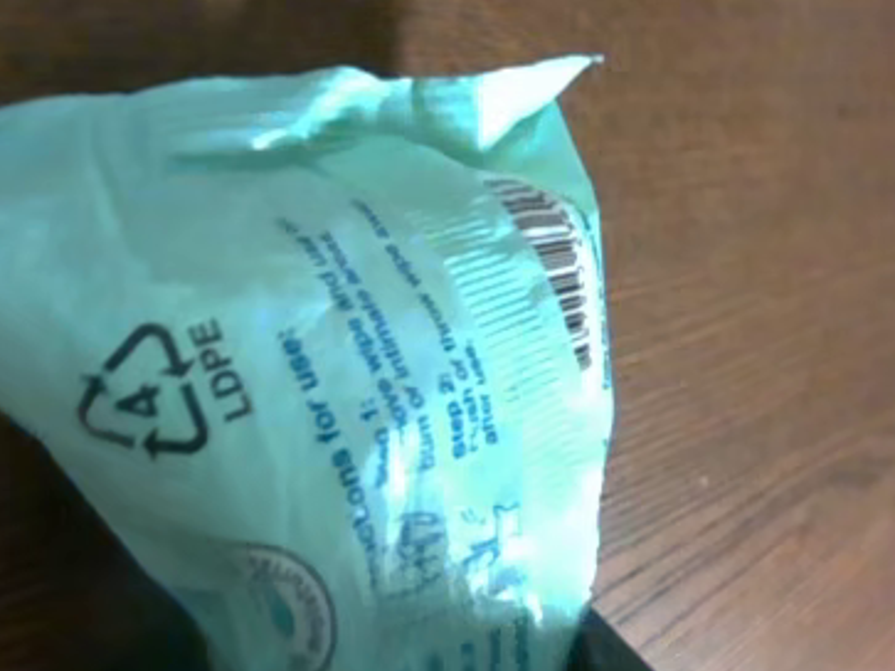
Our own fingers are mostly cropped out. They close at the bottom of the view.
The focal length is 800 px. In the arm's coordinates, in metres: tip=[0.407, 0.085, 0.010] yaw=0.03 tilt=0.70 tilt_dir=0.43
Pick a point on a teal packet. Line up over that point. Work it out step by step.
Teal packet: pixel (247, 275)
Where the gripper would land: (356, 648)
Offset right in the image ≈ -0.022 m
Offset up in the image ≈ 0.047 m
Image right, in the arm's axes = (cos(yaw), sin(yaw)) = (cos(0.03), sin(0.03)) = (1.000, 0.030)
Image up, in the arm's axes = (-sin(yaw), cos(yaw)) = (-0.030, 1.000)
Move = offset right × image right + offset up × image up = -0.022 × (1.000, 0.030) + 0.047 × (-0.030, 1.000) = (-0.023, 0.046) m
Goal = tip + move = (0.407, 0.085) + (-0.023, 0.046) = (0.384, 0.131) m
Distance to move = √((-0.023)² + 0.046²) = 0.051 m
Lined up before the move (within 0.02 m)? 0.051 ≥ 0.02, so no
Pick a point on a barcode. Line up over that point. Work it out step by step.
Barcode: pixel (543, 220)
Where the gripper would land: (356, 648)
Offset right in the image ≈ 0.010 m
Offset up in the image ≈ 0.051 m
Image right, in the arm's axes = (cos(yaw), sin(yaw)) = (cos(0.03), sin(0.03)) = (1.000, 0.030)
Image up, in the arm's axes = (-sin(yaw), cos(yaw)) = (-0.030, 1.000)
Move = offset right × image right + offset up × image up = 0.010 × (1.000, 0.030) + 0.051 × (-0.030, 1.000) = (0.008, 0.051) m
Goal = tip + move = (0.407, 0.085) + (0.008, 0.051) = (0.415, 0.136) m
Distance to move = √(0.008² + 0.051²) = 0.052 m
Lined up before the move (within 0.02 m)? 0.052 ≥ 0.02, so no
